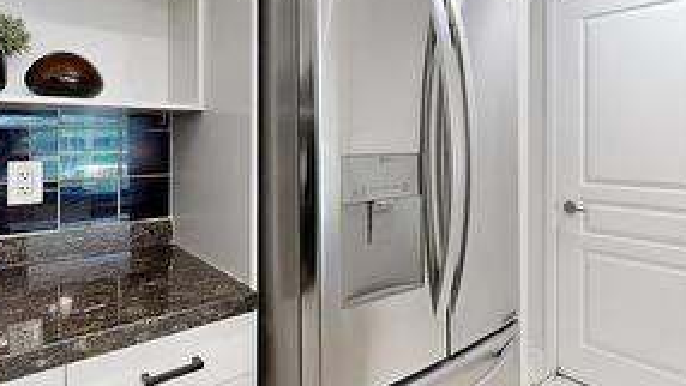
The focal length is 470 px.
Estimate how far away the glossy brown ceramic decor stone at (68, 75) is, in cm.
127.1
